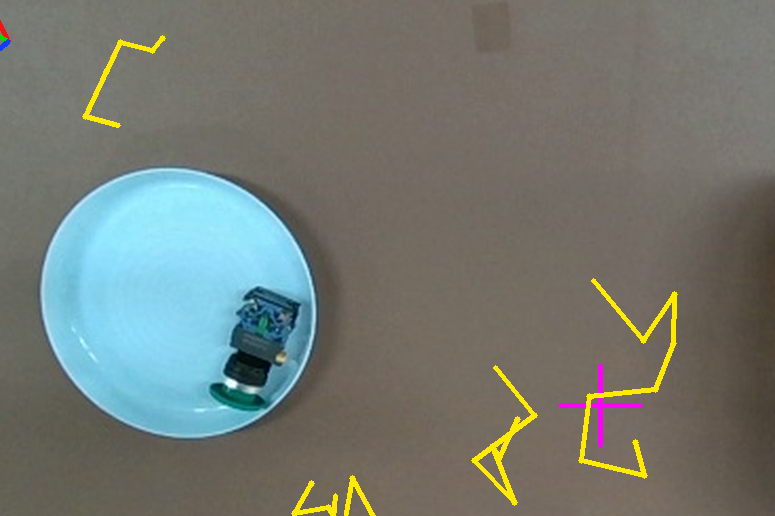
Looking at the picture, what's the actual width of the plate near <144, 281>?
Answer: 18.7 cm.
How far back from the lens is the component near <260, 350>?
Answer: 54.0 cm.
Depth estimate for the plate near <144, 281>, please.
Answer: 55.8 cm.
